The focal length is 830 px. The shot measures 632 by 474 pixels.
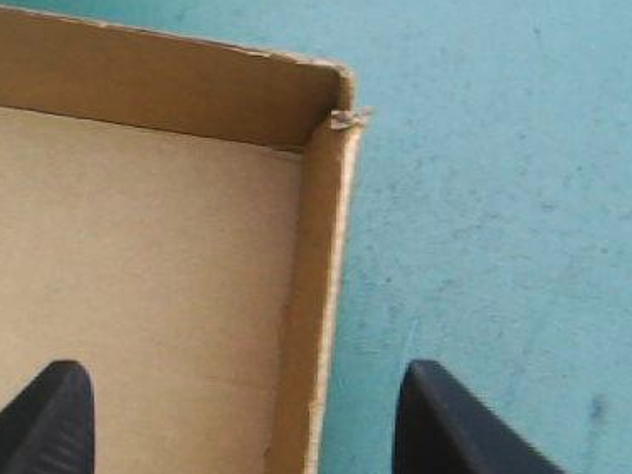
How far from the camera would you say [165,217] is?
1.036ft

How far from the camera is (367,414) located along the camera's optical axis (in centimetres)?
31.8

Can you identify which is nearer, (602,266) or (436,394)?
(436,394)

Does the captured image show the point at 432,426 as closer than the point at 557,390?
Yes

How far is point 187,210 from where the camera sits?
317mm

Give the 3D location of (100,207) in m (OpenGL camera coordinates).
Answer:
(-0.083, 0.011, -0.314)

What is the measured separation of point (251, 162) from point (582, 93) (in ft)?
0.425

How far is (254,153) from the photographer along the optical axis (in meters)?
0.321

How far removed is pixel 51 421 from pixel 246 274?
0.218 metres

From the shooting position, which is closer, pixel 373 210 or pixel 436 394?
pixel 436 394

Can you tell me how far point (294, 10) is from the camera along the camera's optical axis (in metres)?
0.328

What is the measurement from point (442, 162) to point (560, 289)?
6.4 cm

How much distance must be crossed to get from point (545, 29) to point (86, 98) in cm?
17.8

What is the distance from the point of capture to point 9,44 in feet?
0.794

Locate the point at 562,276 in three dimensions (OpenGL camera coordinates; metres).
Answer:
(0.091, -0.014, -0.325)

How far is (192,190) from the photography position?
12.50 inches

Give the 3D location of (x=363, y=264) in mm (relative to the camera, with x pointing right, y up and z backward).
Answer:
(18, -11, -322)

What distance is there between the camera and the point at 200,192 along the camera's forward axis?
0.318 metres

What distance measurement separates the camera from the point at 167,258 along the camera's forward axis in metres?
0.314

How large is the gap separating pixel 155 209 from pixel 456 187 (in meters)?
0.116

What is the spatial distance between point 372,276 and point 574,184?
0.084m
